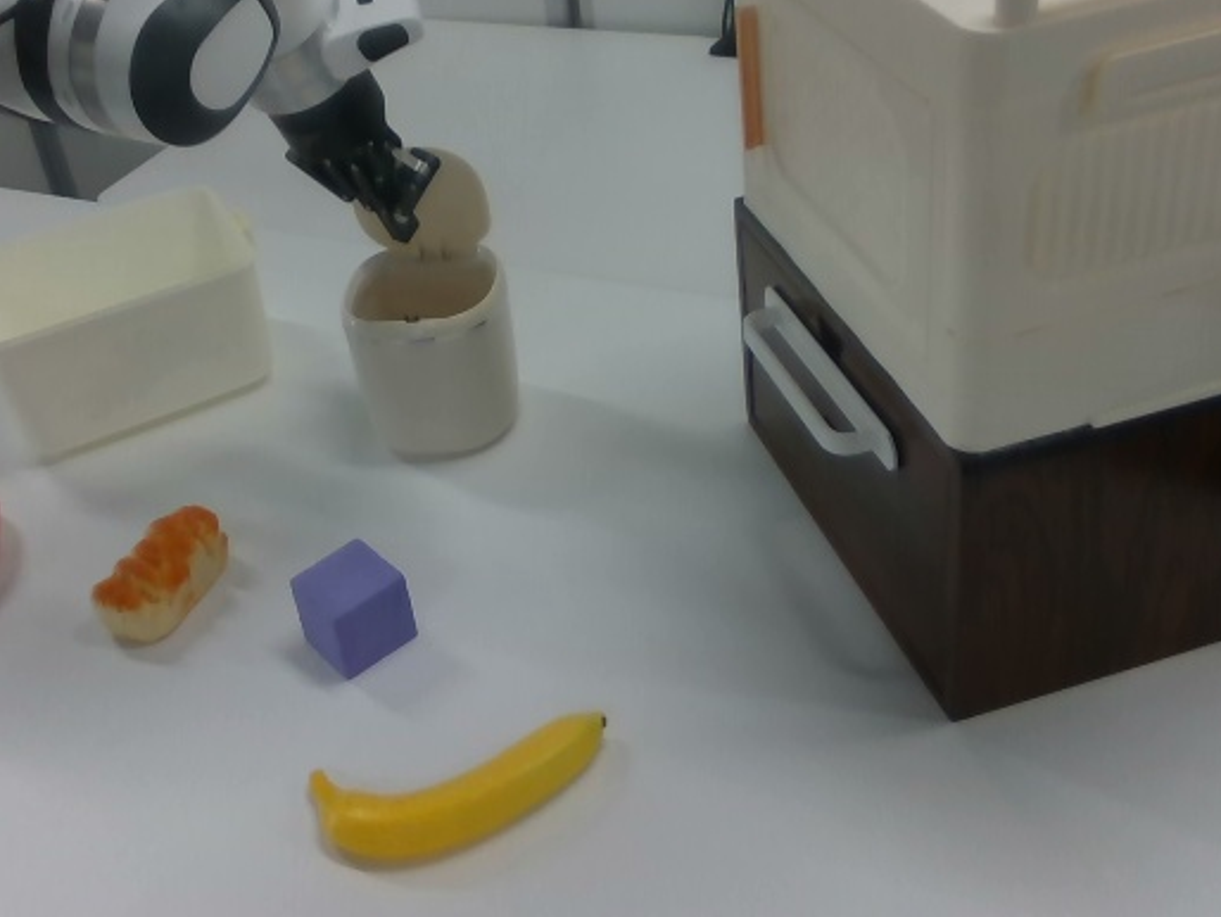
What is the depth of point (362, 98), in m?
0.95
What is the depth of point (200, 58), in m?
0.80
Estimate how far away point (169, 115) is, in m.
0.81
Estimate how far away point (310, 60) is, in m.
0.90
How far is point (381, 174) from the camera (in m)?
1.01
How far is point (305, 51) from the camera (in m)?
0.89
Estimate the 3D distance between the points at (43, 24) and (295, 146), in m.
0.20
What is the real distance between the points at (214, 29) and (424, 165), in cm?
22.7
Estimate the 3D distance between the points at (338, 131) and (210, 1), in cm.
16.9
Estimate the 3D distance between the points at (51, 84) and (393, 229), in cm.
31.6
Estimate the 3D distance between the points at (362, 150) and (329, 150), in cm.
3.2
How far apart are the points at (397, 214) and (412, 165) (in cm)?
7.6
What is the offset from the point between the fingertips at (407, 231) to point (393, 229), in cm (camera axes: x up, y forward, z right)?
0.1, -1.4, -1.0
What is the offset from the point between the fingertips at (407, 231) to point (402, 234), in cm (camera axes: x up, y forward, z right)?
-0.3, -1.7, -0.2
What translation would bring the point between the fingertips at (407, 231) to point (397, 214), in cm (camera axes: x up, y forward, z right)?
1.0, -3.3, -0.4
